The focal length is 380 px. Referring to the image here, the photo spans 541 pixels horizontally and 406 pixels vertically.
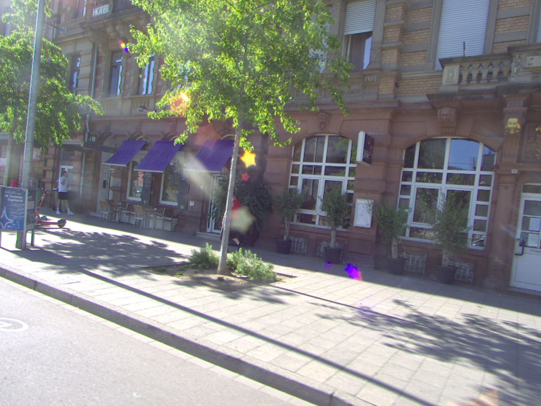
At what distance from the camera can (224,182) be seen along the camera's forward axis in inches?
493

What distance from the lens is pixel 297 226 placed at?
481 inches

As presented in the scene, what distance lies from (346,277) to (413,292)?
1570 millimetres

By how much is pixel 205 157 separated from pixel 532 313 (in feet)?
34.6

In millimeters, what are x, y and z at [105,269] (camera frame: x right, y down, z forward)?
(-3085, 1209, 7205)

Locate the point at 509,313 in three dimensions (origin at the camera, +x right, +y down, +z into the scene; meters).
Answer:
(4.46, 1.98, 6.88)

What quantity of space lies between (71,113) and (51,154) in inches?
351

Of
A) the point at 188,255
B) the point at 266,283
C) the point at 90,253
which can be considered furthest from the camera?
the point at 188,255

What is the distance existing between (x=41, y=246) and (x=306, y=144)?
9.46 metres

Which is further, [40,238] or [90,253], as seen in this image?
[40,238]

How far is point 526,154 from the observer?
9154 millimetres

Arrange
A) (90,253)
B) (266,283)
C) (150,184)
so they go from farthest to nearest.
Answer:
(150,184) > (90,253) > (266,283)

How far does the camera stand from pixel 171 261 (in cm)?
879

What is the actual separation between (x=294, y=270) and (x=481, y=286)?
4783 millimetres

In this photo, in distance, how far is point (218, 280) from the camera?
7271mm

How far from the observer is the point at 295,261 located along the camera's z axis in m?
10.7

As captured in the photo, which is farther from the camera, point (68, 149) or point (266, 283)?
point (68, 149)

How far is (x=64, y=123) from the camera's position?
14.1 meters

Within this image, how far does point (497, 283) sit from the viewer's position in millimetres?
8974

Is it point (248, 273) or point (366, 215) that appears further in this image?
point (366, 215)

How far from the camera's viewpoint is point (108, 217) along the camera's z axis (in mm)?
15865

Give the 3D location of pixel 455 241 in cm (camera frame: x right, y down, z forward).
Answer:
(457, 92, 925)

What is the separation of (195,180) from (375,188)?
275 inches
